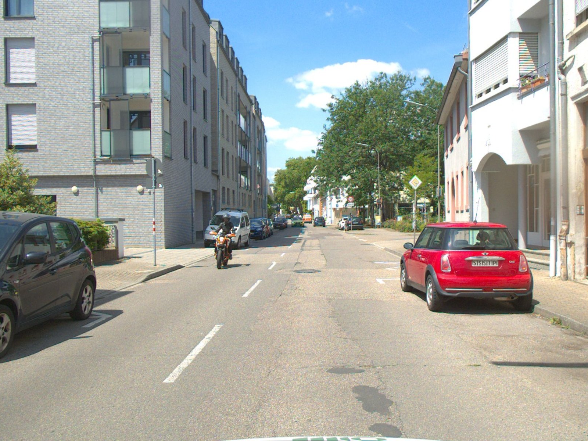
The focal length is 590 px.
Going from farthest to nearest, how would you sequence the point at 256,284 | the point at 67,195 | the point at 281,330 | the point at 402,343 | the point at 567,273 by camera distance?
1. the point at 67,195
2. the point at 256,284
3. the point at 567,273
4. the point at 281,330
5. the point at 402,343

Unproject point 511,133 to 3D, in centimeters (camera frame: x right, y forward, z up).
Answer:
(563, 1522, 215)

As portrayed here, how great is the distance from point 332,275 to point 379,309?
5808 millimetres

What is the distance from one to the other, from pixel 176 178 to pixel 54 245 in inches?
861

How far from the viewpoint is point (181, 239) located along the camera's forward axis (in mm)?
31055

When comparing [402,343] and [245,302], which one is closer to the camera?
[402,343]

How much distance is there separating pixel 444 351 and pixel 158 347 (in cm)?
346

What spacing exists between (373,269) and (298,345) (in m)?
10.5

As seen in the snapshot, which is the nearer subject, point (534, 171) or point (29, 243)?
point (29, 243)

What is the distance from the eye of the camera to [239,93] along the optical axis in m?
57.8

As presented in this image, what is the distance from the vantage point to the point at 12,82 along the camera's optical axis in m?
27.3

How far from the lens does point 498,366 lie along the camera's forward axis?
6.17m

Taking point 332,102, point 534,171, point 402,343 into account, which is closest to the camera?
point 402,343

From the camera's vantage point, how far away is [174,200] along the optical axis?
29442mm

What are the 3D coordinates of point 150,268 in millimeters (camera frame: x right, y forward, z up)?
(-4402, 18338, -1407)

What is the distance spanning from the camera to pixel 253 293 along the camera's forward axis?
12132mm

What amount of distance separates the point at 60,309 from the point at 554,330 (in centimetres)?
717

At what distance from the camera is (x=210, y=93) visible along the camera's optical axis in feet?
143

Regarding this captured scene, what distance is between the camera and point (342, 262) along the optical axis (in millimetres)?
19835

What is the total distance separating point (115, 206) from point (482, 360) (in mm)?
23634

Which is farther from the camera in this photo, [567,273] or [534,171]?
[534,171]

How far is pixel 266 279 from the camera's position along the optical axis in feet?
48.6

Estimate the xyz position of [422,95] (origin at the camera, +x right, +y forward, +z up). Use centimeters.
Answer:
(1564, 7196, 1451)
